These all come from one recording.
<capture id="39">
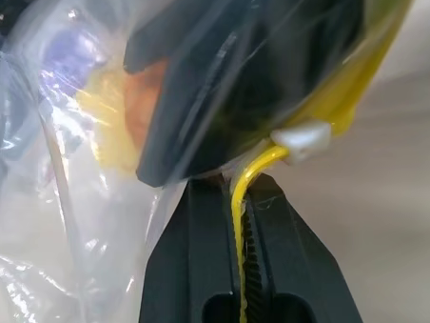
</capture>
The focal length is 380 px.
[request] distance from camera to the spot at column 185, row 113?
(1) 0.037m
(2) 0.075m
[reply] 2
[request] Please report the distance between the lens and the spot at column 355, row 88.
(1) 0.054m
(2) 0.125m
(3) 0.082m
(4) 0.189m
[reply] 3
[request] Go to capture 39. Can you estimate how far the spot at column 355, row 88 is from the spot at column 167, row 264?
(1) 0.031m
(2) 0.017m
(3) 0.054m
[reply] 3
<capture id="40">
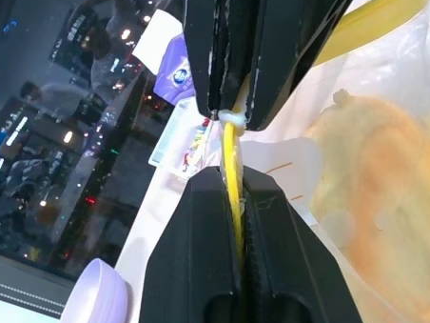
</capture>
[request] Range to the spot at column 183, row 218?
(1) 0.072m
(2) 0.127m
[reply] 1
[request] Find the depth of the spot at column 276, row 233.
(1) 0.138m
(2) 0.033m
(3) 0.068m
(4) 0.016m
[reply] 3
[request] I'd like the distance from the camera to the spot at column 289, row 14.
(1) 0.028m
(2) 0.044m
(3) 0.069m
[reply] 3
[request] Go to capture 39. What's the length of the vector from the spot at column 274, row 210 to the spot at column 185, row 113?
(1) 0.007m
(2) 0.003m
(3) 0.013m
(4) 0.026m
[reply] 4
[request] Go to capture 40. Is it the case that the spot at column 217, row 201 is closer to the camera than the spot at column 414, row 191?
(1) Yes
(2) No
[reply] 1
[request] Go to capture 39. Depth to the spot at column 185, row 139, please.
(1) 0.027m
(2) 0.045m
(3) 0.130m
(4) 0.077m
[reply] 4
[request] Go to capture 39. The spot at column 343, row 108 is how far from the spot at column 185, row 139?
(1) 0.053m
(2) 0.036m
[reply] 2
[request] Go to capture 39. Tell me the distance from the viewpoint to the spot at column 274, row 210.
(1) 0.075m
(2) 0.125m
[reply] 1
